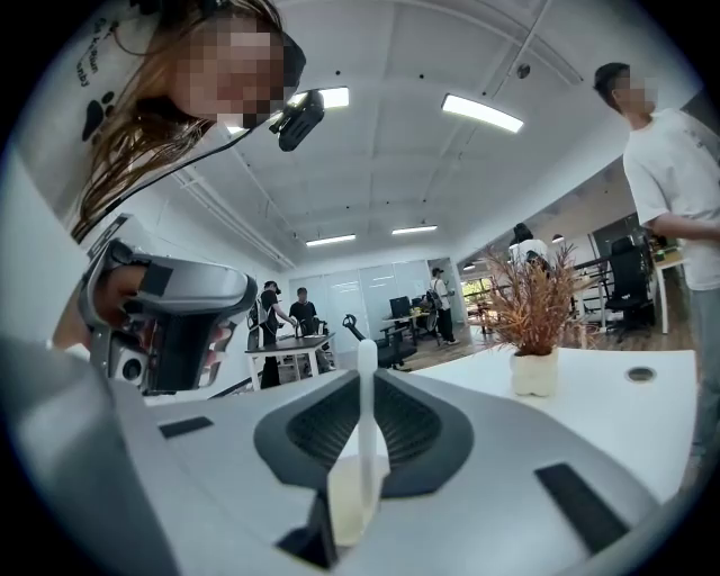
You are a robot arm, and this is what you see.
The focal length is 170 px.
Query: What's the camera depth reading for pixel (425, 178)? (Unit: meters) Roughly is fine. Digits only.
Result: 3.4
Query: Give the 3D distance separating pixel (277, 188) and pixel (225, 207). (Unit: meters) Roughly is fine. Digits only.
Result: 1.4
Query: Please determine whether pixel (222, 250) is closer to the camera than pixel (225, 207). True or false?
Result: false
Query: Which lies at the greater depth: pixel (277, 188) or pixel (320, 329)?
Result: pixel (277, 188)
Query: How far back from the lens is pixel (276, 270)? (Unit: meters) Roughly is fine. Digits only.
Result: 4.7
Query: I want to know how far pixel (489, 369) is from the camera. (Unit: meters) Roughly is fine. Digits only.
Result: 0.4
